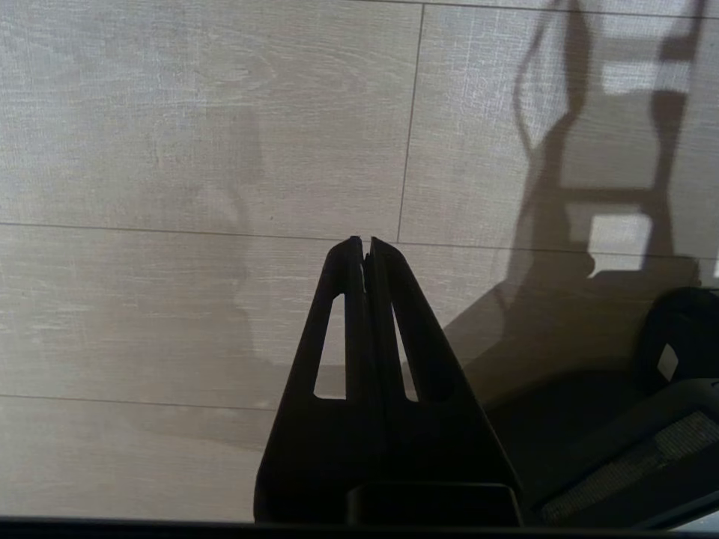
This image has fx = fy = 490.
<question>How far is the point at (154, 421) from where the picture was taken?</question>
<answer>Approx. 0.52 m</answer>
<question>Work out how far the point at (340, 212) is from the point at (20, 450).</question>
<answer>Approx. 0.47 m</answer>
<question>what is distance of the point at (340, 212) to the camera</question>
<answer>Approx. 0.44 m</answer>
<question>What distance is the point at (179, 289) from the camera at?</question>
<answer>Approx. 0.46 m</answer>
